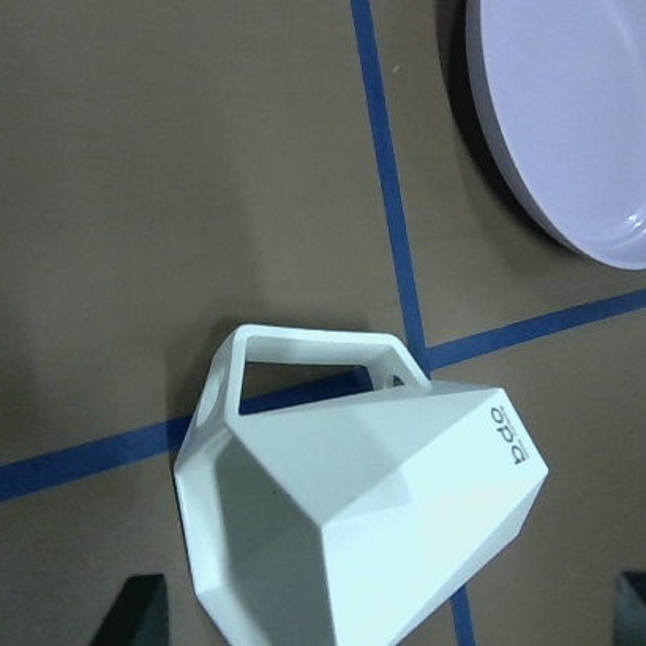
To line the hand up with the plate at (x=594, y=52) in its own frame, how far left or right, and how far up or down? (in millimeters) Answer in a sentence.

The in-plane displacement from the gripper axis to the plate at (x=594, y=52) amounts to 122 millimeters to the right and 173 millimeters up.

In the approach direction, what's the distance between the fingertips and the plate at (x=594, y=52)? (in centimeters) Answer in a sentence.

The remaining forward travel before the fingers are even with the plate at (x=594, y=52) is 24.0 centimeters.

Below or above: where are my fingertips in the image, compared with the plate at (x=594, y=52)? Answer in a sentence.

The fingertips appear below the plate at (x=594, y=52) in the image.

